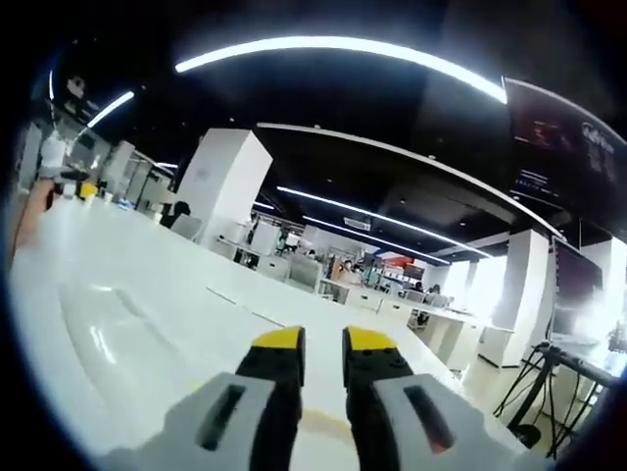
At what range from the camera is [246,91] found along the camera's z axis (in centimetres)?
230.1

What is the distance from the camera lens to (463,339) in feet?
6.790

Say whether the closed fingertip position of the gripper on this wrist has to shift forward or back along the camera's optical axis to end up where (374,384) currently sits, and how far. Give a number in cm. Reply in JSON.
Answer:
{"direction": "back", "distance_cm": 7.0}

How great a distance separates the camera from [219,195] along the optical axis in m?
2.858

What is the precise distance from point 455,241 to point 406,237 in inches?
55.20

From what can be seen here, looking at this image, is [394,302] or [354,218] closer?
[394,302]

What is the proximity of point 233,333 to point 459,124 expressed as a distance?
282.0 centimetres

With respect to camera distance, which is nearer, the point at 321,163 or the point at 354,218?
the point at 321,163

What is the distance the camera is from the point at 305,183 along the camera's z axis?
4.800 m

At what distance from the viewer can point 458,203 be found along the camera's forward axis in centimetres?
333.7

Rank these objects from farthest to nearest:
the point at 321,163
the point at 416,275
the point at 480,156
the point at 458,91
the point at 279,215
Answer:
the point at 279,215 → the point at 416,275 → the point at 321,163 → the point at 480,156 → the point at 458,91

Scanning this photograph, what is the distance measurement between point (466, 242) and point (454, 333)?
328.8cm

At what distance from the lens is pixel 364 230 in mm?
4935

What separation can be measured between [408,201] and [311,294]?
3664 mm

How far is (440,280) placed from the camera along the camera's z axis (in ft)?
15.656

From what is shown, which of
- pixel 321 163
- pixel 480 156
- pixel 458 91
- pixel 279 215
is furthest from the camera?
pixel 279 215

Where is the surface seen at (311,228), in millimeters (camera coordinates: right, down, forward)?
(-350, -274, 5229)

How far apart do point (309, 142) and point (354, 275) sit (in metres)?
2.331

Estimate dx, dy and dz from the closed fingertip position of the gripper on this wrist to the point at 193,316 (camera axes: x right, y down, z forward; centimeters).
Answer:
(-26.6, 9.5, 19.4)

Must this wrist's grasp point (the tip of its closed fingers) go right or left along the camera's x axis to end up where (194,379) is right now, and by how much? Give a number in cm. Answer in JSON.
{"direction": "left", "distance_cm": 16.6}

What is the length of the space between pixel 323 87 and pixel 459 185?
102.31 inches

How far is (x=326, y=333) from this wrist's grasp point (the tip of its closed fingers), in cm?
45.4

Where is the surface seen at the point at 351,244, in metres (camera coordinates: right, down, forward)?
(0.642, 0.143, 5.023)

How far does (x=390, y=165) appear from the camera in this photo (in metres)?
3.167

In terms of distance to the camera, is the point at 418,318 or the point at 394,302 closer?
the point at 394,302

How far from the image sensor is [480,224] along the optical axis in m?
3.624

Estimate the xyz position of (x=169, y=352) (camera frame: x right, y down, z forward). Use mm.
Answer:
(-206, 151, 184)
